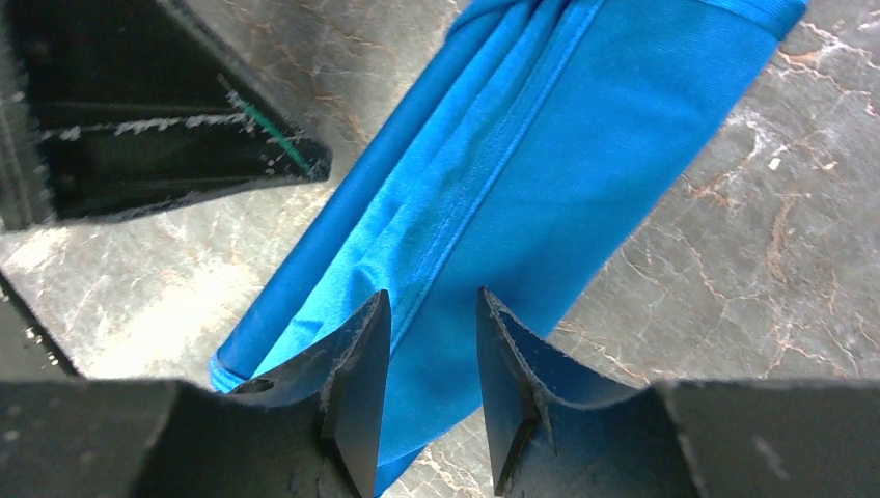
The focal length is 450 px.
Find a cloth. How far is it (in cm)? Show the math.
Location: (570, 101)
Edge pixels: (396, 109), (603, 262)
Span in pixels = √((603 − 396)² + (262 − 109)²) = 257 px
Actual span ≈ 9.0 cm
Distance = focal length × actual span / span in pixels = 450 × 9.0 / 257 = 15.8 cm
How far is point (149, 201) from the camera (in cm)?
12.0
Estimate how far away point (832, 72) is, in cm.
13.8
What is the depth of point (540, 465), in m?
0.062
